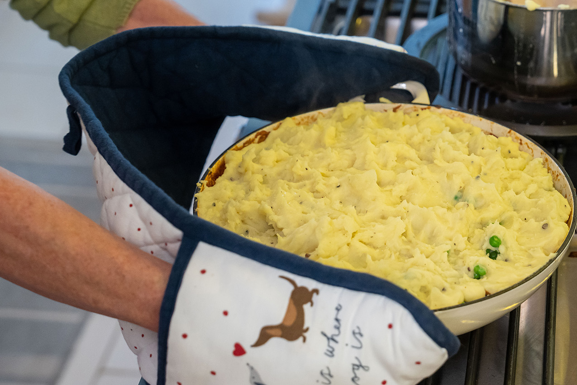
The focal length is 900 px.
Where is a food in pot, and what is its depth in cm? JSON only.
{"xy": [396, 199], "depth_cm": 78.5}
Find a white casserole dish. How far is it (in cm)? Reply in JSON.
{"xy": [493, 300], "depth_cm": 66.7}
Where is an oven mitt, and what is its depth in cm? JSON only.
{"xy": [221, 276], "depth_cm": 61.7}
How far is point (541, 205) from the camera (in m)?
0.760
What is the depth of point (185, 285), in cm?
61.8
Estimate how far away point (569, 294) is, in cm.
80.2
